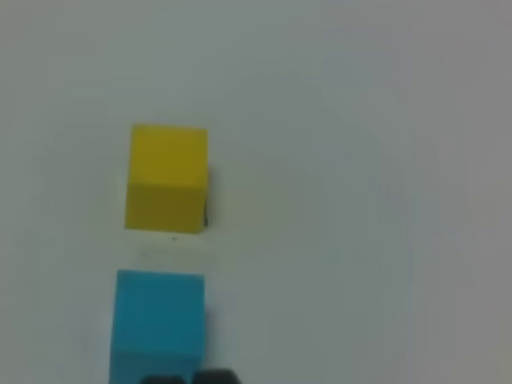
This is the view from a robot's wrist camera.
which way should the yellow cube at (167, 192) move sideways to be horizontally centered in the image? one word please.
Right.
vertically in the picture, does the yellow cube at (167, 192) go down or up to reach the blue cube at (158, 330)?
Down.
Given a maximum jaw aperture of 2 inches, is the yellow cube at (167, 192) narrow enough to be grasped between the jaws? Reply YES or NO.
YES.
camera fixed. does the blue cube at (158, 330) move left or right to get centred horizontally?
Right.
